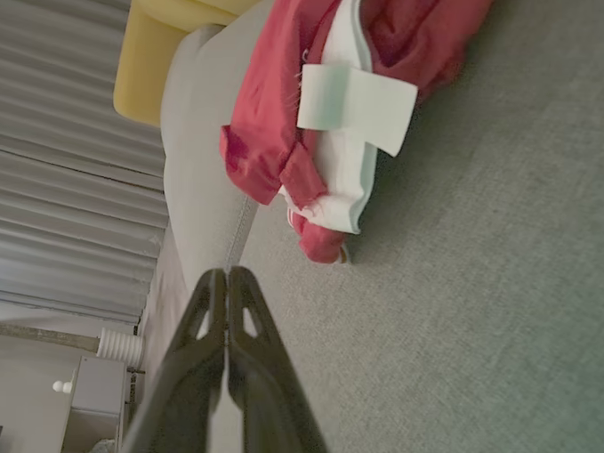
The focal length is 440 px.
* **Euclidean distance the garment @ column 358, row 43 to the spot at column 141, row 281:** 410.9 centimetres
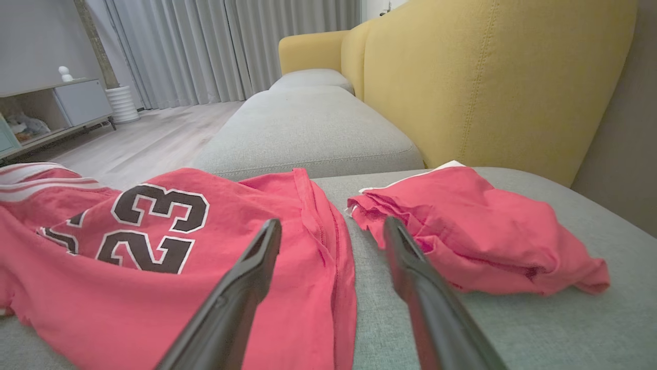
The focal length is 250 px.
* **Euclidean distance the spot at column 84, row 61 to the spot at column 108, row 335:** 371.9 centimetres
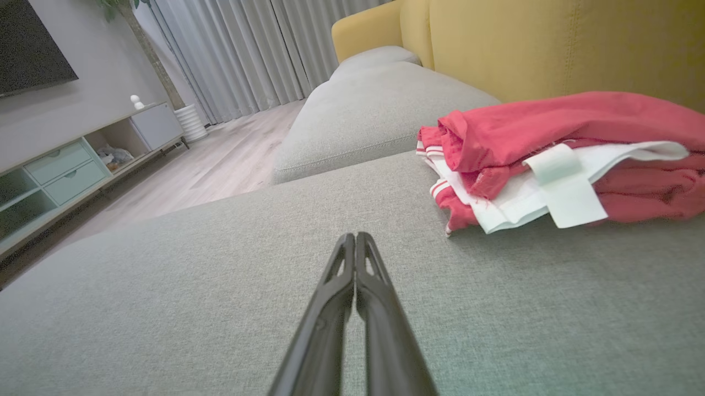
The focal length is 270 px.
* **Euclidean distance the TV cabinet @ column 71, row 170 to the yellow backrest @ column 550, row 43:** 253.2 centimetres
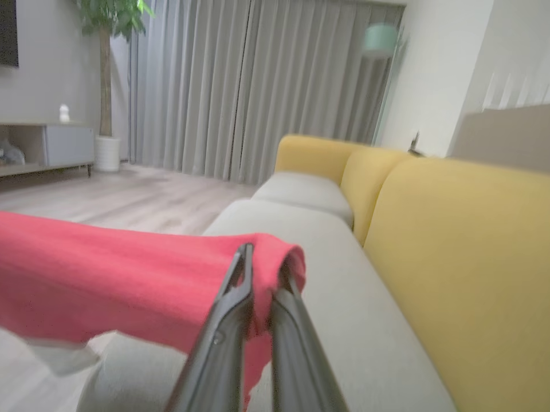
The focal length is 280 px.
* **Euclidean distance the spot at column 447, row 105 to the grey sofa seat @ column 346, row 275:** 130.8 centimetres
